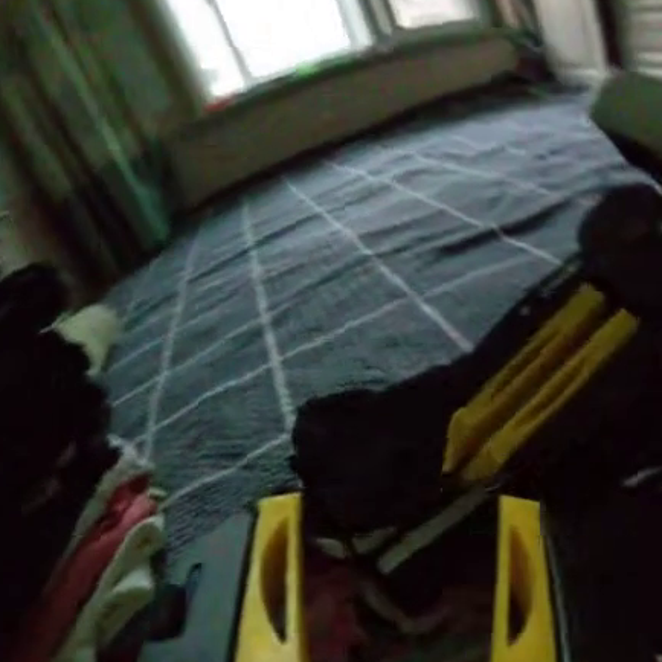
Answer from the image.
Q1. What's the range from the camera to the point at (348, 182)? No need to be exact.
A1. Around 1664 mm.

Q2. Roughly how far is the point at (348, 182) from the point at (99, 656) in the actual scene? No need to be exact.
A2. Around 1627 mm.

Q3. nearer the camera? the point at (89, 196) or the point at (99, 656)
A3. The point at (99, 656).

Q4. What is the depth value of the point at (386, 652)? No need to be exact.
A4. Around 278 mm.

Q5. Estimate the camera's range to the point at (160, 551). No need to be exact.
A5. Around 421 mm.

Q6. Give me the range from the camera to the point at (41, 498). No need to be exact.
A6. Around 404 mm.

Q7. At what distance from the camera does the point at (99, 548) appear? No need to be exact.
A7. Around 398 mm.

